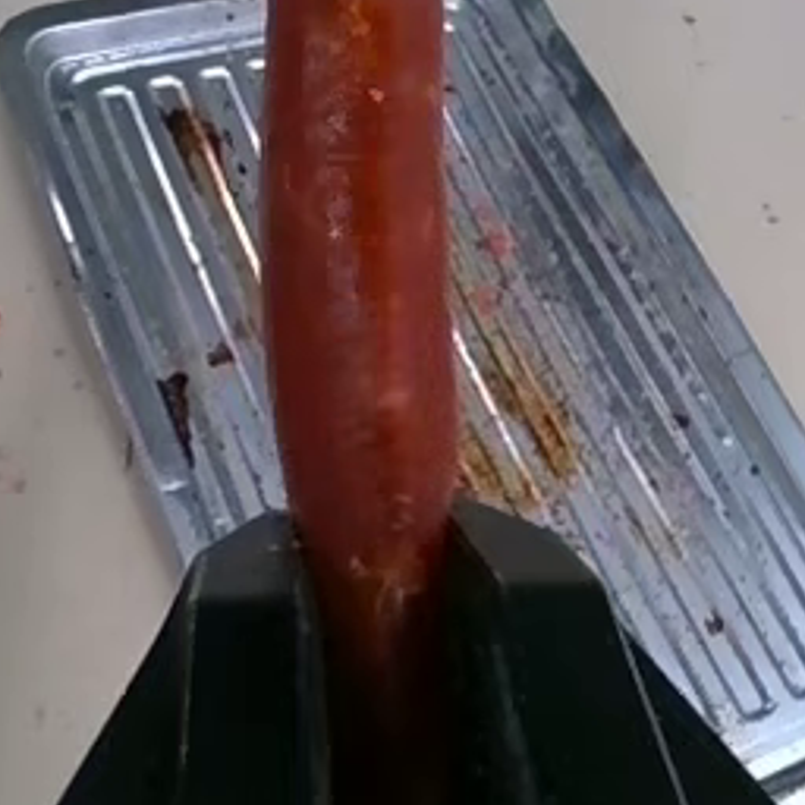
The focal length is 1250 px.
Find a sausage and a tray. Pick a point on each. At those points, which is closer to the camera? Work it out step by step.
Sausage: at (360, 331), depth: about 9.1 cm
Tray: at (630, 426), depth: about 27.3 cm
Compare the depths: 9.1 < 27.3
Closer to the camera: sausage
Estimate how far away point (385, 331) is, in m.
0.091
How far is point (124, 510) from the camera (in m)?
0.249
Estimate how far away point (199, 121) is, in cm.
28.6
